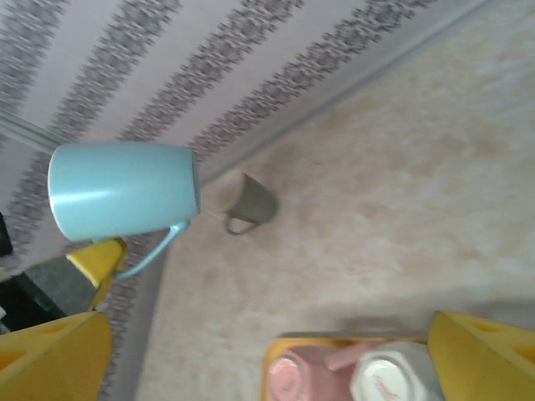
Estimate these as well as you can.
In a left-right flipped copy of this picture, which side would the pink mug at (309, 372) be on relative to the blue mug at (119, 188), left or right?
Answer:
left
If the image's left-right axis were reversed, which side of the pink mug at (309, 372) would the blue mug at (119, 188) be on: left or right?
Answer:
right
